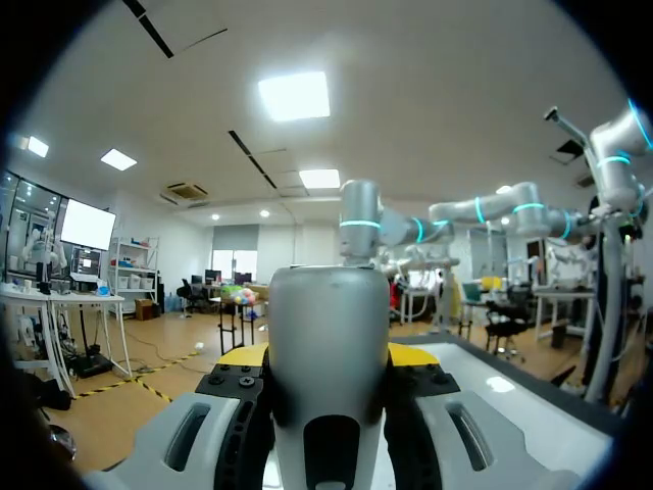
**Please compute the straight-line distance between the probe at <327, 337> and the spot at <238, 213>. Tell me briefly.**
I'd say 17.1 ft.

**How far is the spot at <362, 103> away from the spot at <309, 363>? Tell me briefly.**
About 7.4 ft.

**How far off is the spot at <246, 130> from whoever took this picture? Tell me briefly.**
I'd estimate 6.7 ft.

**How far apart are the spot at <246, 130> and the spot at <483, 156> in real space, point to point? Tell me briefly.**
Approximately 10.3 ft.

